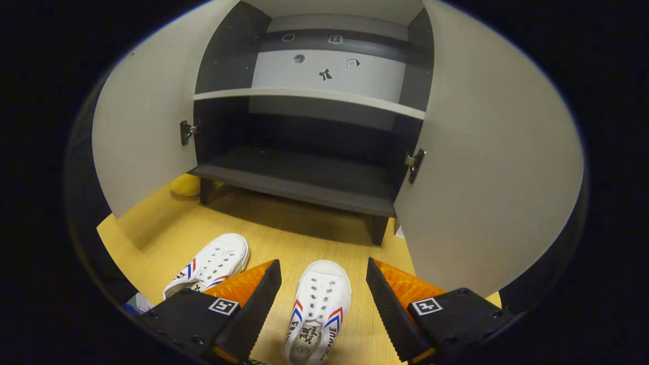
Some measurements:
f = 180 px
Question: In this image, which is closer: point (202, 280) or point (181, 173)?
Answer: Point (202, 280)

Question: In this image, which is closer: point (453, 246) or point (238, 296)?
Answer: Point (238, 296)

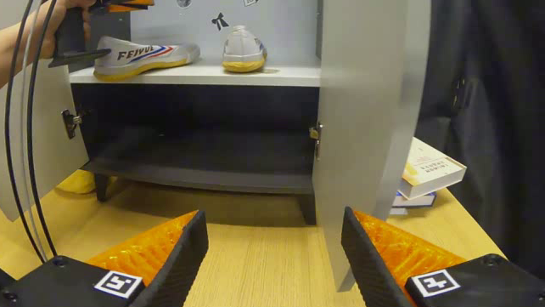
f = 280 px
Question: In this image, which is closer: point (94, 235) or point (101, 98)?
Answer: Point (94, 235)

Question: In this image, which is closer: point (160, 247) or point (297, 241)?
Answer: Point (160, 247)

